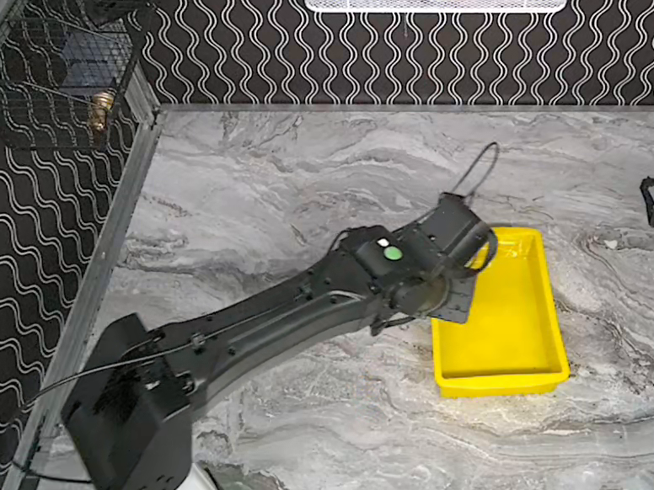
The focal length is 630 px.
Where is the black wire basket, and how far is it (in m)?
(57, 69), 0.940 m
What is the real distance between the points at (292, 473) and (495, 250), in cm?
43.0
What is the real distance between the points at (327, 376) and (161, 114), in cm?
65.2
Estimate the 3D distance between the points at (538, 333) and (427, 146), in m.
0.41
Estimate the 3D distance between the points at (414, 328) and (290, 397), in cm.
20.2
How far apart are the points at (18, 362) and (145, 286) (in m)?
0.19
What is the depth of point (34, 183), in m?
0.91
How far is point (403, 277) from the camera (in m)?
0.57
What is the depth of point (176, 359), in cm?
44.7
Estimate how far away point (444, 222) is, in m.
0.63
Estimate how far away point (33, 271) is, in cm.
92.1
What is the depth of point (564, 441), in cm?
84.4
